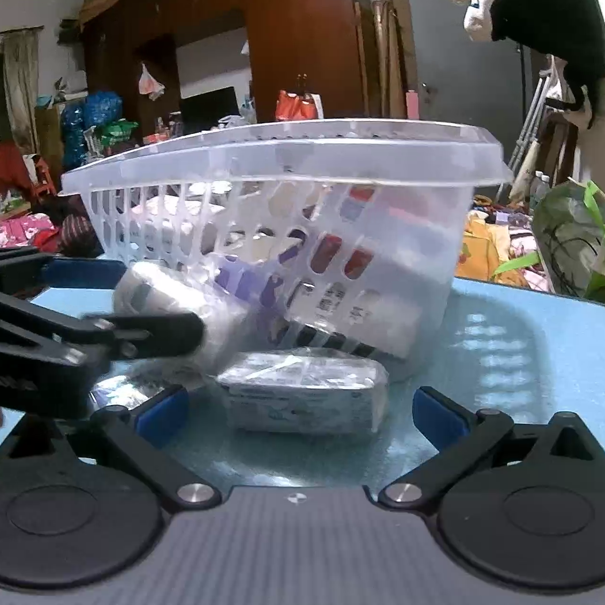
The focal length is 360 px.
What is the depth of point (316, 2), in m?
1.652
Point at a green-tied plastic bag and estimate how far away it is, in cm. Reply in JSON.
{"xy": [577, 235], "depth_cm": 65.0}
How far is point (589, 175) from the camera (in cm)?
89.0
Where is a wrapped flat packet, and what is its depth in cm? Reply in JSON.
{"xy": [307, 392], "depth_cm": 12.2}
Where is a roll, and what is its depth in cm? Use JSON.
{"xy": [173, 292], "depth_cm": 16.9}
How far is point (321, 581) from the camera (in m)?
0.039
